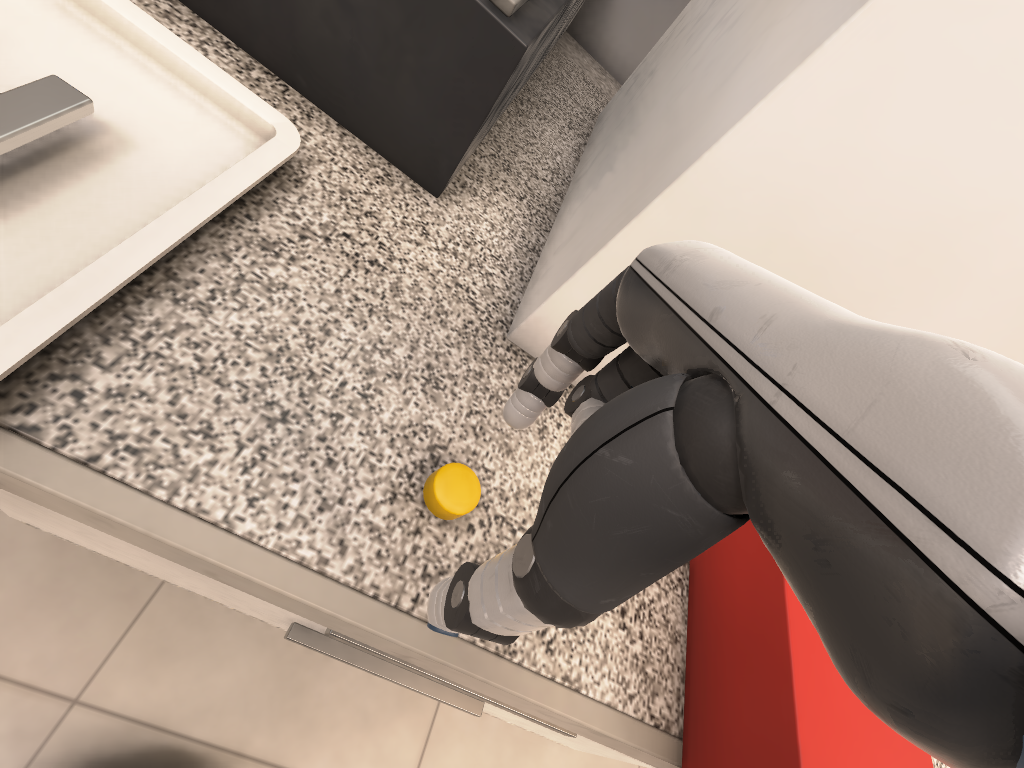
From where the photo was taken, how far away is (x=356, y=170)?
0.366m

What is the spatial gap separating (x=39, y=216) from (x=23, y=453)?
4.80 inches

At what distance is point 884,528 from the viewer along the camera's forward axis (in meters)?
0.065

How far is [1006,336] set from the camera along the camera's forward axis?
0.863 ft

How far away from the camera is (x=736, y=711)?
11.43 inches

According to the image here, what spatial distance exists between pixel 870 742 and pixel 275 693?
3.116 ft

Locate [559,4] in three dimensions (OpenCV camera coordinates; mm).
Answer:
(37, -298, 366)

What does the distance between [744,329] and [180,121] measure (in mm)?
361

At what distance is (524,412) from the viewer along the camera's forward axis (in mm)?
253

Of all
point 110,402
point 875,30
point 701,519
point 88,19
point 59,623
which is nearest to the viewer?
point 701,519

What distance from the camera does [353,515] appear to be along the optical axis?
0.838ft

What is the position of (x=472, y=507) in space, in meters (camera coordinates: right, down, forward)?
(-0.024, 0.074, 0.279)

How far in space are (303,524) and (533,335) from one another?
0.683ft

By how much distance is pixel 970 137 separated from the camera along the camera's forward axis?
20.3 centimetres

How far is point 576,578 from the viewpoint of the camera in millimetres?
120

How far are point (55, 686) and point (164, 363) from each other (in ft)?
2.864

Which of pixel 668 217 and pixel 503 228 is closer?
pixel 668 217

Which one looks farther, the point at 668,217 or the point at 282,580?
the point at 668,217

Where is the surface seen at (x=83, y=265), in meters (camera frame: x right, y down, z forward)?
(-0.214, -0.059, 0.233)

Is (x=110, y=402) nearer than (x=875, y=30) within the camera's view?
No

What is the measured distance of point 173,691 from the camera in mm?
797

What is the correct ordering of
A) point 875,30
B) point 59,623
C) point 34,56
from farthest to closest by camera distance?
1. point 59,623
2. point 34,56
3. point 875,30

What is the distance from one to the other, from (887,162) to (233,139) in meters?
0.379
